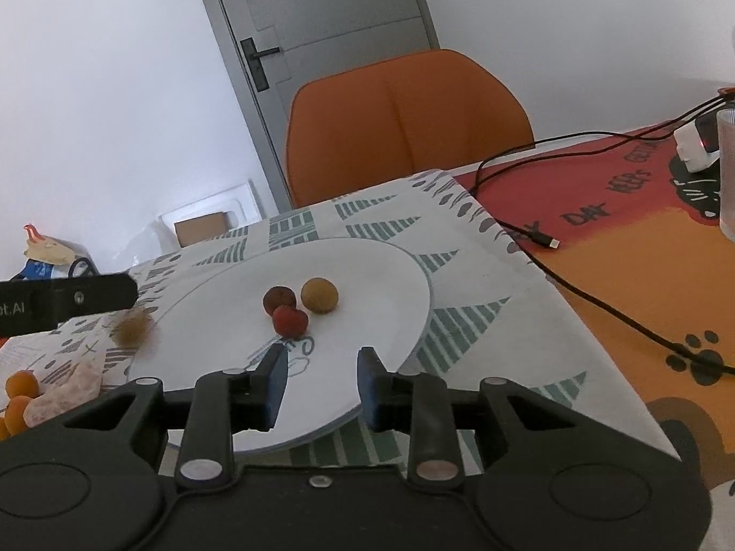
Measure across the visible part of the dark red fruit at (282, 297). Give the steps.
True size ~ 2.5 cm
Edges: (263, 304), (294, 294)
Size in pixels = sqrt((294 - 263)**2 + (304 - 294)**2) = 33 px
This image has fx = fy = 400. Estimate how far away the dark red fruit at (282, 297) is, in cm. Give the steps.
Distance from the camera = focal length * true size / size in pixels = 400 * 2.5 / 33 = 30.3 cm
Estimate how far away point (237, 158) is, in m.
1.657
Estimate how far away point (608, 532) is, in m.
0.034
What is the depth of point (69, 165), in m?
1.592
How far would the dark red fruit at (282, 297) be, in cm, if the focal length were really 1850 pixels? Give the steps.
Distance from the camera = focal length * true size / size in pixels = 1850 * 2.5 / 33 = 140.2 cm
